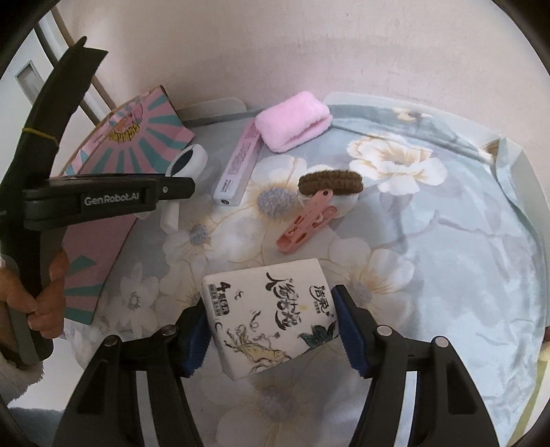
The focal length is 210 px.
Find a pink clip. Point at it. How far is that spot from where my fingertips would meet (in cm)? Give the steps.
Where the fingertips would meet: pixel (275, 292), depth: about 12.9 cm
Pink clip: pixel (318, 213), depth: about 14.1 cm
Ahead = object depth - fingertip depth = 14.1 - 12.9 = 1.2 cm
Right of the fingertips: about 2.9 cm
Down from the fingertips: about -5.1 cm
Straight-line distance = sqrt(ahead^2 + right^2 + down^2) = sqrt(1.2^2 + 2.9^2 + (-5.1)^2) = 6.0 cm
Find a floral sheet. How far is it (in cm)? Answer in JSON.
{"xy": [436, 247], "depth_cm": 12.1}
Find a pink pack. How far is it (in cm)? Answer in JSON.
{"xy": [140, 137], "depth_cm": 19.4}
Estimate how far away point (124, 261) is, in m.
0.192
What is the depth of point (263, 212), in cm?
17.4
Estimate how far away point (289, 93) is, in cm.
20.3
